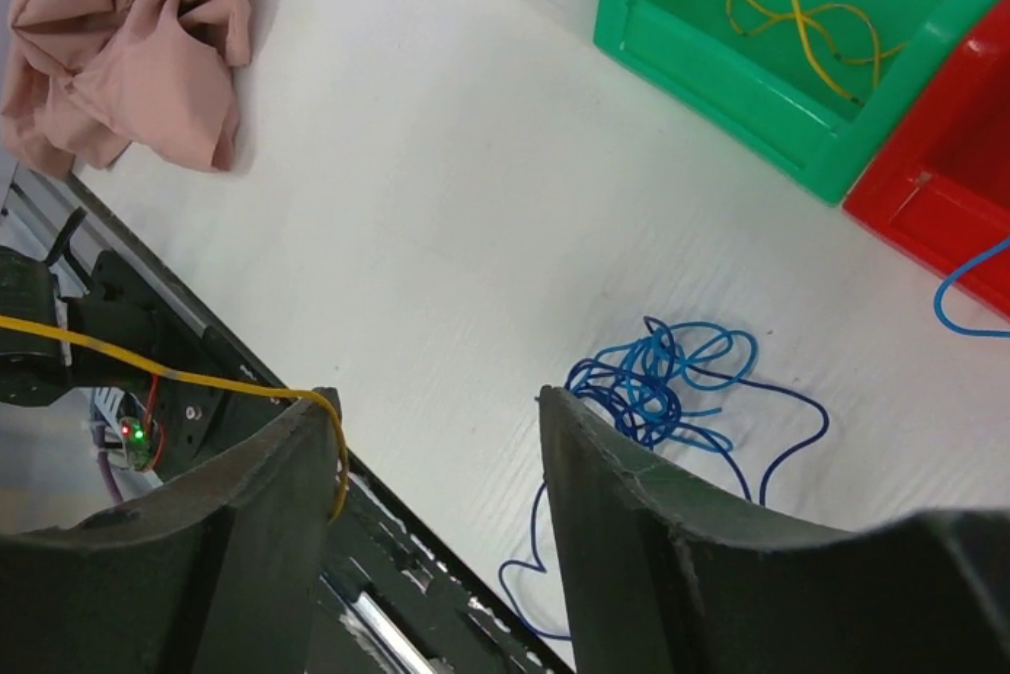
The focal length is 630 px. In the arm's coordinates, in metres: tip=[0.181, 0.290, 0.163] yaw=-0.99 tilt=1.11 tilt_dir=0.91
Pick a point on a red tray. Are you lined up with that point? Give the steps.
Red tray: at (946, 194)
Going straight down, the gripper lands at: (621, 399)
Offset right in the picture: about 0.111 m
Offset up in the picture: about 0.060 m
Picture right, in the arm's axes = (cos(yaw), sin(yaw)) = (cos(-0.99), sin(-0.99)) = (0.549, -0.836)
Picture up, in the arm's axes = (-sin(yaw), cos(yaw)) = (0.836, 0.549)
Move = offset right * picture right + offset up * picture up = 0.111 * (0.549, -0.836) + 0.060 * (0.836, 0.549) = (0.111, -0.060) m
Target = tip + move = (0.181, 0.290) + (0.111, -0.060) = (0.292, 0.230) m
Length of the move = sqrt(0.111^2 + (-0.060)^2) = 0.126 m
Lined up (within 0.02 m)? 0.126 >= 0.02, so no
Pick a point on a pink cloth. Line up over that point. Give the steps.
Pink cloth: at (131, 41)
Going straight down, the gripper lands at: (621, 399)
Offset right in the picture: about -0.305 m
Offset up in the picture: about 0.237 m
Picture right, in the arm's axes = (cos(yaw), sin(yaw)) = (cos(-0.99), sin(-0.99)) = (0.549, -0.836)
Picture up, in the arm's axes = (-sin(yaw), cos(yaw)) = (0.836, 0.549)
Move = offset right * picture right + offset up * picture up = -0.305 * (0.549, -0.836) + 0.237 * (0.836, 0.549) = (0.031, 0.385) m
Target = tip + move = (0.181, 0.290) + (0.031, 0.385) = (0.212, 0.675) m
Length of the move = sqrt(0.031^2 + 0.385^2) = 0.386 m
Lined up to begin with (within 0.02 m)? 0.386 >= 0.02, so no
